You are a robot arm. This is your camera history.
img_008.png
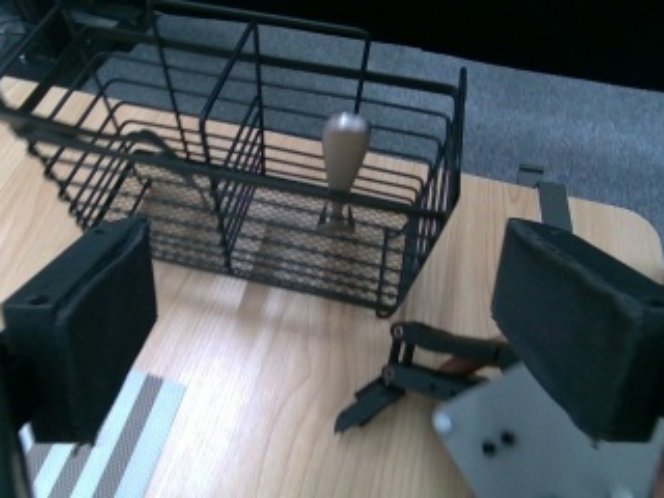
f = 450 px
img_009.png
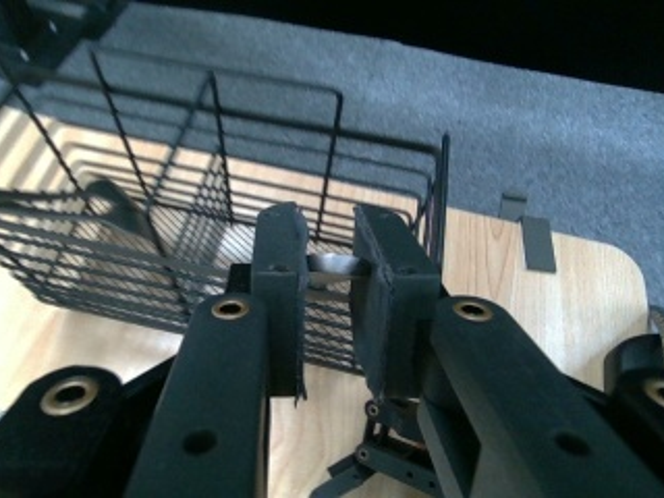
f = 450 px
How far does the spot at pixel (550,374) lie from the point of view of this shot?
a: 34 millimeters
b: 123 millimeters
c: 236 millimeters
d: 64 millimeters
d
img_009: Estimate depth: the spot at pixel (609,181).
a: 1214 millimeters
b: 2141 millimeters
a
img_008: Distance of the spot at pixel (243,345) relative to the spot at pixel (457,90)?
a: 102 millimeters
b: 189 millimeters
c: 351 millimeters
b
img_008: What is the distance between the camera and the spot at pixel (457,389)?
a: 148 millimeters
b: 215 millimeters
b
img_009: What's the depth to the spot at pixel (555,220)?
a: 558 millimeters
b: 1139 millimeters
b
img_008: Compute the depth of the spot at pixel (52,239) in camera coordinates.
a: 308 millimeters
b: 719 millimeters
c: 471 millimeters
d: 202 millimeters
a
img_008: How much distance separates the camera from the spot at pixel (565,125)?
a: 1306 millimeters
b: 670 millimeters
a
